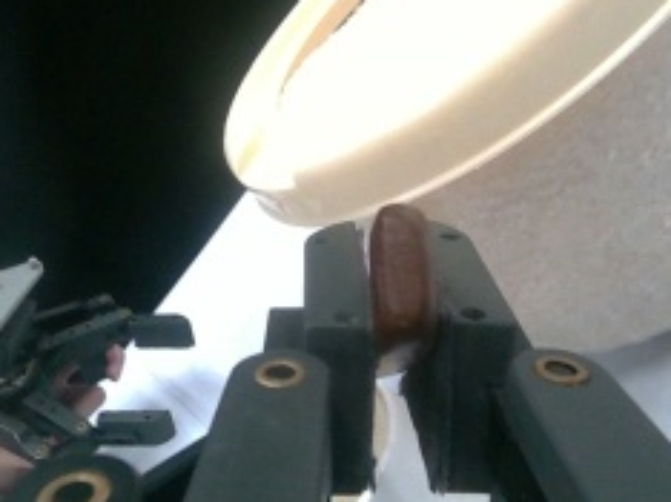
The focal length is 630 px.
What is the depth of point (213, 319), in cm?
51.0
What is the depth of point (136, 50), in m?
1.199
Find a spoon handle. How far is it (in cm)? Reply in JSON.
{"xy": [400, 276], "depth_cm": 8.6}
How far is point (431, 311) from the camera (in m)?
0.084
